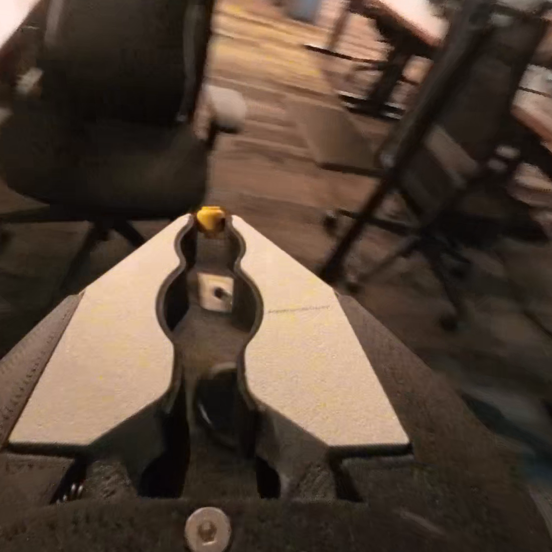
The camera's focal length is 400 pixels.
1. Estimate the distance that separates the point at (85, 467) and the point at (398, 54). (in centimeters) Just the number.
343.4
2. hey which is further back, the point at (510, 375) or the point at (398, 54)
point at (398, 54)
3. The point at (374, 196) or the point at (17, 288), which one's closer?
point at (374, 196)
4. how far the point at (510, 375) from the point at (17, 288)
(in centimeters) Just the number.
175.2
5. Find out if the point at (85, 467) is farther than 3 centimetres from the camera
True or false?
True
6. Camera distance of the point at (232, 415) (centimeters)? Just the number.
106.8
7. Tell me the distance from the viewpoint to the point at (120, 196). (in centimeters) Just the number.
86.8
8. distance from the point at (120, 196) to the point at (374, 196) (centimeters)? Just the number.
55.7
